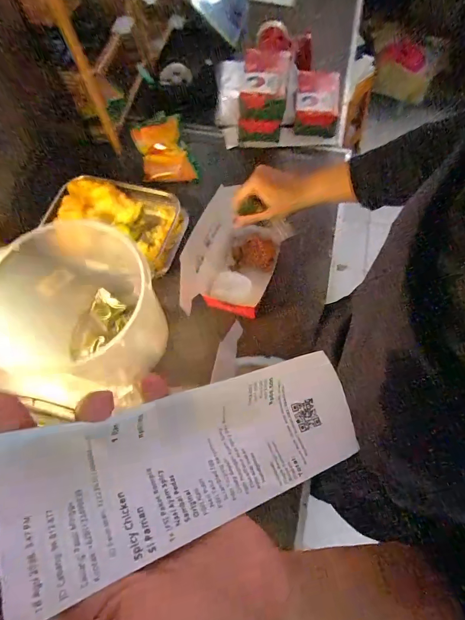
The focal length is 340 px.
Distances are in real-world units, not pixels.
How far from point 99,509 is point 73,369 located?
0.480 m

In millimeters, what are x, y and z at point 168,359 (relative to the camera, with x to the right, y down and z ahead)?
(-125, 99, 679)

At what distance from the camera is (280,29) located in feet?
2.973

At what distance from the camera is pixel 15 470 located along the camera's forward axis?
15.6 centimetres

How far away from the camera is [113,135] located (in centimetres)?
88.1

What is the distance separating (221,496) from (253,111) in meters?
0.874

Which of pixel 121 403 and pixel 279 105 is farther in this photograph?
pixel 279 105

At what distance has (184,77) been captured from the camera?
0.891 meters

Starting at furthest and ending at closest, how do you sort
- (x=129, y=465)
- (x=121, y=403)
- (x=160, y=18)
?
(x=160, y=18)
(x=121, y=403)
(x=129, y=465)

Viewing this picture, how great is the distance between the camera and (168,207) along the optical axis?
31.44 inches

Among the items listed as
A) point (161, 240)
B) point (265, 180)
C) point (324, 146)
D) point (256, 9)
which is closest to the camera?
point (265, 180)

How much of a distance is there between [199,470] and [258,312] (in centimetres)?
51.5

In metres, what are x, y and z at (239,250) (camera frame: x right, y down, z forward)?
(0.016, -0.126, 0.724)

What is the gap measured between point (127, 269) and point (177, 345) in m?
0.179

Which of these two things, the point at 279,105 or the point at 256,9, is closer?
the point at 279,105

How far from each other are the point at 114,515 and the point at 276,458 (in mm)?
97

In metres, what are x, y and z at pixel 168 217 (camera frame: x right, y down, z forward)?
(-0.147, -0.214, 0.804)

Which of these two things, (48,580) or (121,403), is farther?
(121,403)

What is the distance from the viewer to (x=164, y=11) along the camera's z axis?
0.947 m

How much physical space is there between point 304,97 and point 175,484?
955 mm

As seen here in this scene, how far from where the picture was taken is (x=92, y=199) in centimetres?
76.6

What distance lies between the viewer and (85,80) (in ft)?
2.380

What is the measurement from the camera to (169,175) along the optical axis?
83.7 cm
